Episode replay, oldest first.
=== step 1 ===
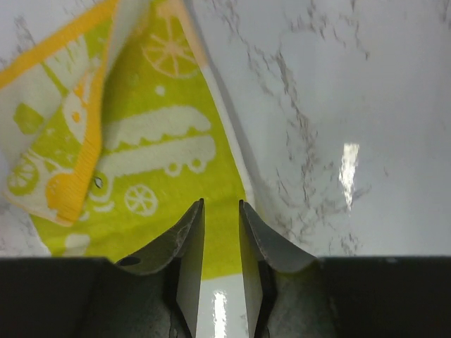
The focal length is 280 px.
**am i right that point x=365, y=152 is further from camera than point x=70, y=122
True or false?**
False.

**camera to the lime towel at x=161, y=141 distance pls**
~22.6 cm.

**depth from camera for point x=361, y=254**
~20.4 cm.

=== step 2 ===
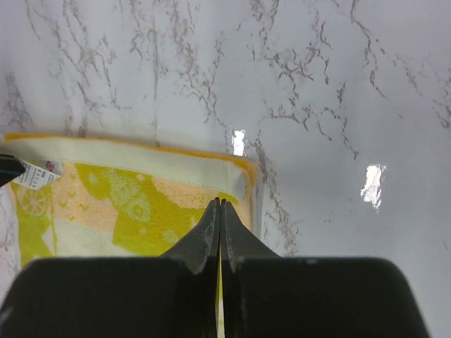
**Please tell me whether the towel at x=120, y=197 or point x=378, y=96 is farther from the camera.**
The towel at x=120, y=197.

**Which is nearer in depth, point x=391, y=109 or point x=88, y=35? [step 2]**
Point x=391, y=109.

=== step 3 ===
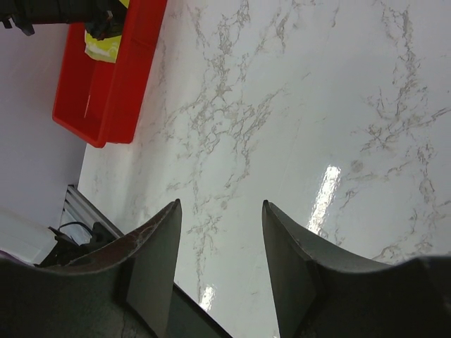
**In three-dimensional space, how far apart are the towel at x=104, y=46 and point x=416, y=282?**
~71.8 cm.

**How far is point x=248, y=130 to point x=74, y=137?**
~59.5 cm.

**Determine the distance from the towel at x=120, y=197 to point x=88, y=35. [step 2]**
~12.0 cm.

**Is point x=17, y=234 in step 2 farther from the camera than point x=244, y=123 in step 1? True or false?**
True.

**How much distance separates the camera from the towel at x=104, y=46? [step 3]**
~61.9 cm.

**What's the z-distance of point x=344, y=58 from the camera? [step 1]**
~17.5 cm.

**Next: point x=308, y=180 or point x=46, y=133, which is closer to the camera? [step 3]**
Point x=308, y=180.

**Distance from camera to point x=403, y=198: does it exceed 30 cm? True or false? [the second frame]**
False.

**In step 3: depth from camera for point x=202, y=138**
~45.4 cm.

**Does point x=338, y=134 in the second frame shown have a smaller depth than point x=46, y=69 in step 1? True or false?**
True.

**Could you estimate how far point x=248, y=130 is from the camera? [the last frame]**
~39.5 cm.

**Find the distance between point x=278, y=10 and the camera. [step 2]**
~14.7 cm.

